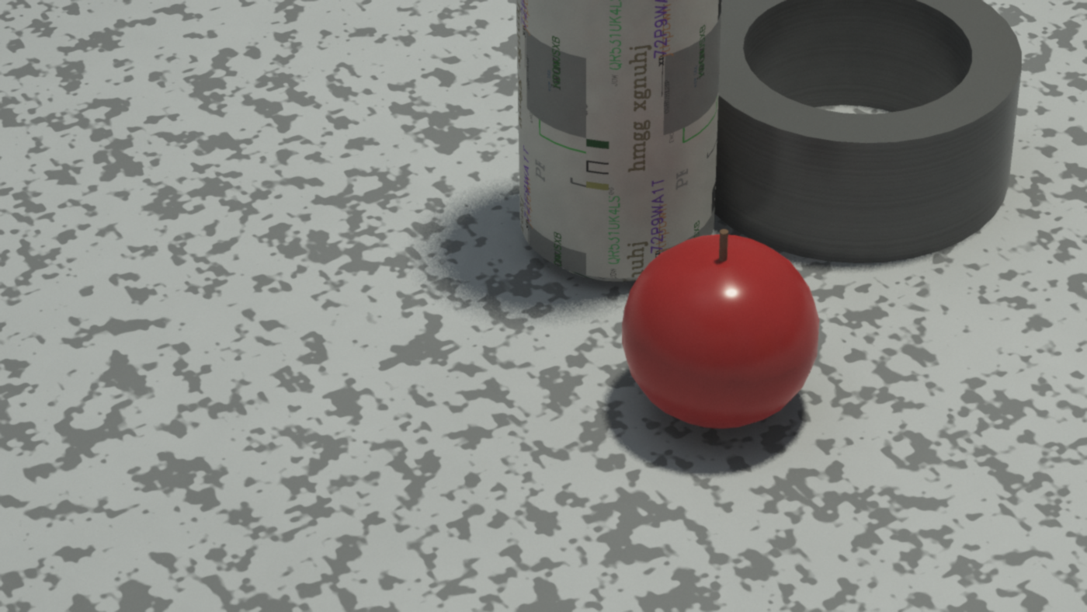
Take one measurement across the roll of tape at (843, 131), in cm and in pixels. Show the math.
Real size ≈ 9.8 cm
Opposite edges: (717, 131), (1014, 131)
Apparent size = 1014 - 717 = 297 px
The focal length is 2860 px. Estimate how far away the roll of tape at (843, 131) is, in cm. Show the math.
Depth = focal length * real size / apparent size = 2860 * 9.8 / 297 = 94.4 cm
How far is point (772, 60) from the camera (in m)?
0.989
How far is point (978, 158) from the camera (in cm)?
93.2
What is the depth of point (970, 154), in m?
0.927
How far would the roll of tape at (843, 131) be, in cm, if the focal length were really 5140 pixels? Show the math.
Depth = focal length * real size / apparent size = 5140 * 9.8 / 297 = 169.6 cm
